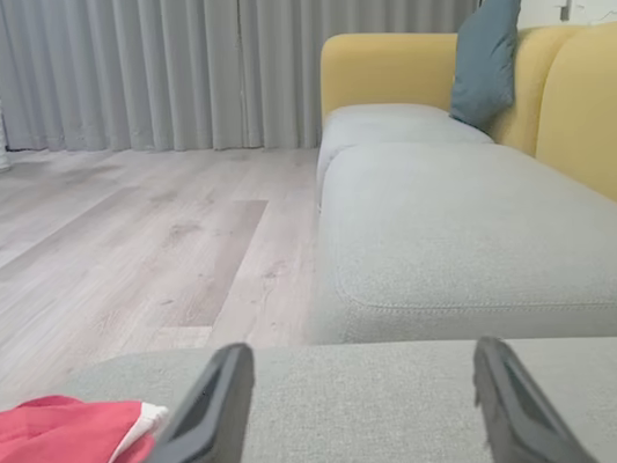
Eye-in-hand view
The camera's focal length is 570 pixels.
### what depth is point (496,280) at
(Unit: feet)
2.2 ft

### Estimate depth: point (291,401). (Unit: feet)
1.3 ft

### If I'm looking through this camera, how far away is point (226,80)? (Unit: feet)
12.6 ft

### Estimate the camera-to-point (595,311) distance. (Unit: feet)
2.1 ft

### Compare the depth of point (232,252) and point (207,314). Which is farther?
point (232,252)

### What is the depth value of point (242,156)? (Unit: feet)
11.8 ft

